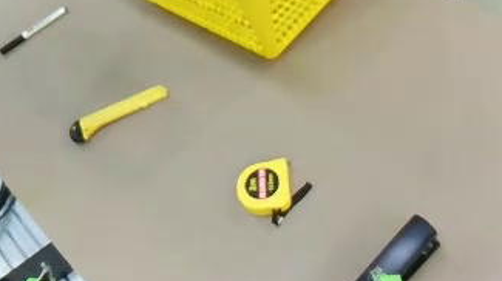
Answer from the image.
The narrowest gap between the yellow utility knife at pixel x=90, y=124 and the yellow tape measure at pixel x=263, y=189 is 18.2 cm.
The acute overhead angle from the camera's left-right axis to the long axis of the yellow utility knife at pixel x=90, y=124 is 28 degrees.
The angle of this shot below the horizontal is 55 degrees.
